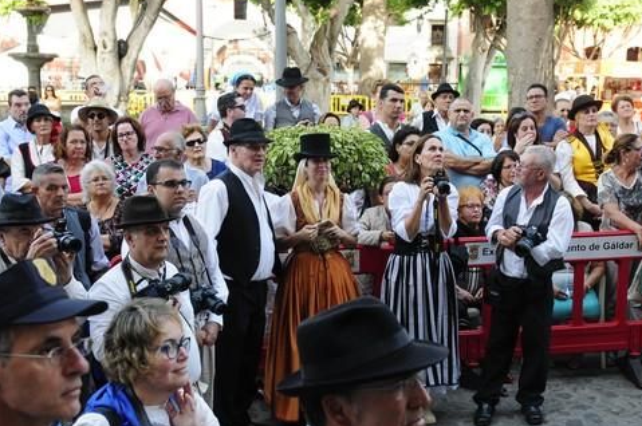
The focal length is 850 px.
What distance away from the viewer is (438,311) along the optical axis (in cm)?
585

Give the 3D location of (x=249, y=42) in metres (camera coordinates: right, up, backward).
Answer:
(-4.36, 10.51, -52.50)

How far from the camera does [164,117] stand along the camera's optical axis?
864 cm

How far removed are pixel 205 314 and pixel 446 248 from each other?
6.47 ft

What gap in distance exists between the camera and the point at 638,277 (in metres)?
6.82

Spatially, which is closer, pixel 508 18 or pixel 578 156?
pixel 578 156

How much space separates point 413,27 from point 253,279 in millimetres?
53403

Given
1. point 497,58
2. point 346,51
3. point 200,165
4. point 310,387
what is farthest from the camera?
point 346,51

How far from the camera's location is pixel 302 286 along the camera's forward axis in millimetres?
5682

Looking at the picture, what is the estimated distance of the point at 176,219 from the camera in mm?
4668

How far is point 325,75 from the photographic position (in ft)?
58.0

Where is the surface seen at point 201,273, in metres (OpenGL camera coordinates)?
(-0.69, -0.35, -4.89)

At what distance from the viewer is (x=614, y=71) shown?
44617mm

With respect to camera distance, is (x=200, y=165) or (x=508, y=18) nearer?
(x=200, y=165)

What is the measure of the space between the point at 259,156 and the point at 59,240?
161cm

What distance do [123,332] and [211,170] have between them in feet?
14.0

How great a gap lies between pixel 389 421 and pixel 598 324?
4.80m

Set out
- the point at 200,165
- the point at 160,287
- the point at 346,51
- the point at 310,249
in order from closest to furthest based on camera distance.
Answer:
1. the point at 160,287
2. the point at 310,249
3. the point at 200,165
4. the point at 346,51

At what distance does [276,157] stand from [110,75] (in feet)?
44.0

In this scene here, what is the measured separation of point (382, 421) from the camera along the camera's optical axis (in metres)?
2.30

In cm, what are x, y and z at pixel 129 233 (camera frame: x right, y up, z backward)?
(-95, -10, -423)

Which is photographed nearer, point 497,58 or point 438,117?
point 438,117

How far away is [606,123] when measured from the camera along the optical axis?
8998 mm
